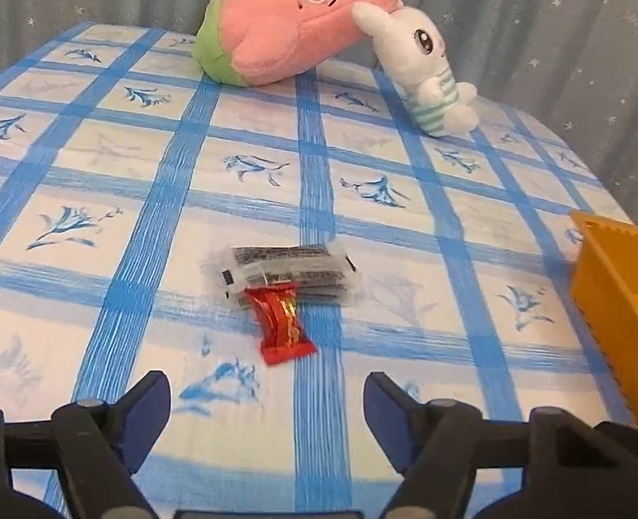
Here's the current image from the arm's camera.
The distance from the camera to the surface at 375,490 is 8.7 inches.
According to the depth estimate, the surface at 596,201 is 22.3 inches from the camera.
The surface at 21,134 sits 14.1 inches from the camera.
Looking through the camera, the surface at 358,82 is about 25.5 inches away.
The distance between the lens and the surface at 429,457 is 3.1 inches.
